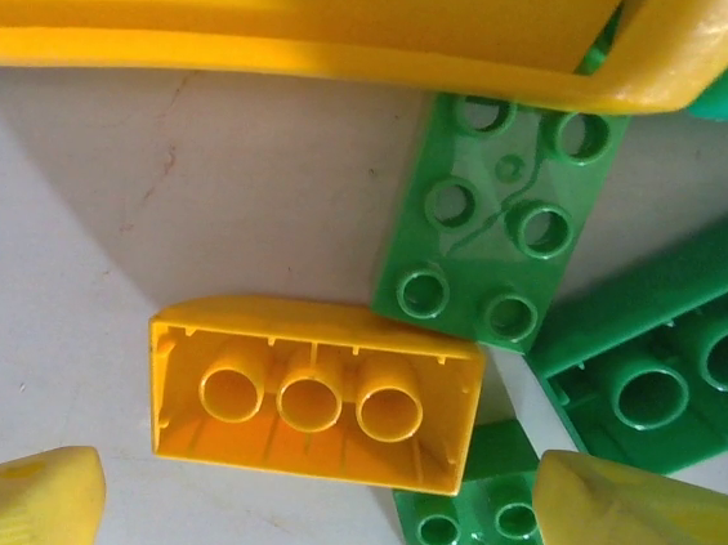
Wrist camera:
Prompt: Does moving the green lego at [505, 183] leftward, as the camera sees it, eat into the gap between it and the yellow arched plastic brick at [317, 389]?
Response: yes

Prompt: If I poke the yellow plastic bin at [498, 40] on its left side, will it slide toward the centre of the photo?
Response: no

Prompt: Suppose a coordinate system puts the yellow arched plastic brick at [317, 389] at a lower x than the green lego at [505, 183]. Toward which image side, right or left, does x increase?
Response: right

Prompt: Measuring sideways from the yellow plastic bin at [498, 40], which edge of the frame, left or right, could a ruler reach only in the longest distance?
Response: left

